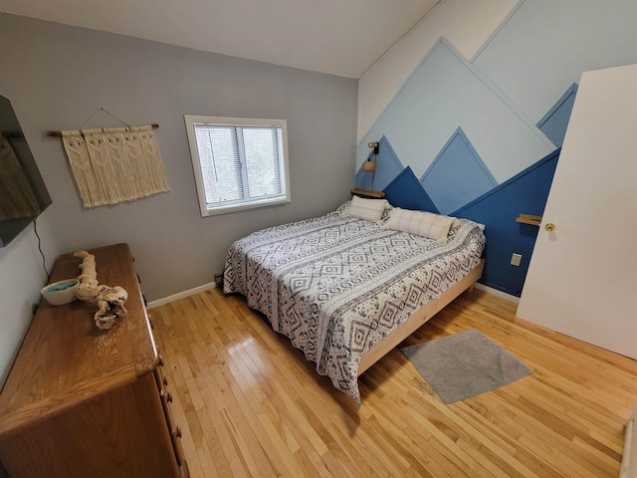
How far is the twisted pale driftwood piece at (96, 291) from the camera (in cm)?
112.1
